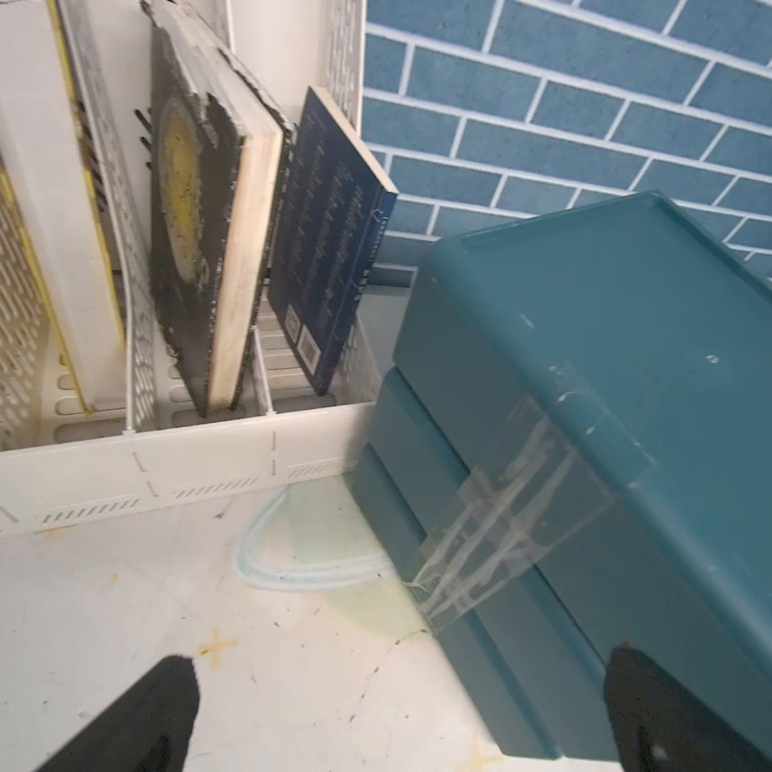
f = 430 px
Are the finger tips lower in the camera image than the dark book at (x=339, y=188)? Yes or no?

Yes

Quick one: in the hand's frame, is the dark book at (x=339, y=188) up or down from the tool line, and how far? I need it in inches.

Up 3.1 inches

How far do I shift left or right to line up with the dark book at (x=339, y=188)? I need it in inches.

Left 1.8 inches

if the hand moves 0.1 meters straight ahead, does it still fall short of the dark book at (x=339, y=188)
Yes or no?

Yes

